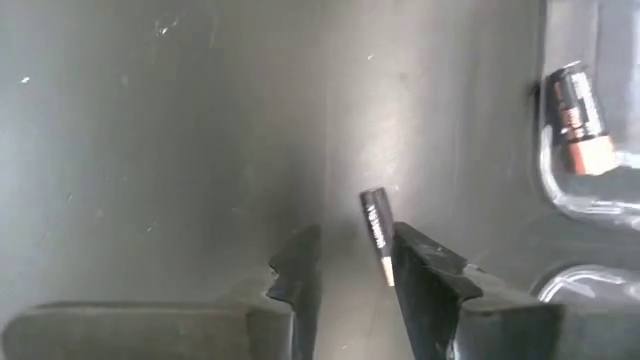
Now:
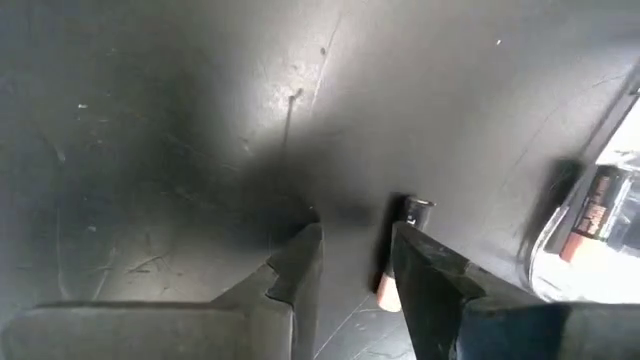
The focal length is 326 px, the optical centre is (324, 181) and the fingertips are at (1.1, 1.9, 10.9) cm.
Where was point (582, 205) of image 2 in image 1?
[555, 118]
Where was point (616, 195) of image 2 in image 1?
[574, 92]
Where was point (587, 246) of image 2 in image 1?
[589, 150]
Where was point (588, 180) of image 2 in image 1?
[544, 94]
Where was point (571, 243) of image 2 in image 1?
[574, 154]
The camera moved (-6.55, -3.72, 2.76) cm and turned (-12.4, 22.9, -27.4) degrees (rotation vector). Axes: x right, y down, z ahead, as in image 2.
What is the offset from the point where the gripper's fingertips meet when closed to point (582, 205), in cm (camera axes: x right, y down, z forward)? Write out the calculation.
Match in image 1: (555, 118)
Lens distortion: small
Corrected for the turn = (555, 118) rotated by (12.4, -22.9, 27.4) degrees = (420, 132)
Parallax in x = 420 - 582 = -162 px
Pixels from centre = 420 - 324 = 96 px
Depth = (focal length × move right - pixels from centre × move ahead) / parallax = (326 × (-6.55) - 96 × 2.76) / (-162) = (-2135.3 - 264.96) / (-162) = -2400.26 / (-162) = 14.8 cm
Right of the camera ≈ 11.9 cm
Down from the camera ≈ 1.1 cm
Offset = (right, down, depth) - fingertips = (11.9, 1.1, 14.8) - (1.1, 1.9, 10.9) = (10.8, -0.8, 3.9) cm
Between the fingers? no
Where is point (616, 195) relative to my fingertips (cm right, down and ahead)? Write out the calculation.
Match in image 1: (574, 92)
Lens distortion: small
Corrected for the turn = (574, 92) rotated by (12.4, -22.9, 27.4) degrees = (443, 121)
Parallax in x = 443 - 616 = -173 px
Pixels from centre = 443 - 324 = 119 px
Depth = (focal length × move right - pixels from centre × move ahead) / parallax = (326 × (-6.55) - 119 × 2.76) / (-173) = (-2135.3 - 328.44) / (-173) = -2463.74 / (-173) = 14.2 cm
Right of the camera ≈ 12.9 cm
Down from the camera ≈ 0.6 cm
Offset = (right, down, depth) - fingertips = (12.9, 0.6, 14.2) - (1.1, 1.9, 10.9) = (11.8, -1.3, 3.3) cm
Between the fingers? no
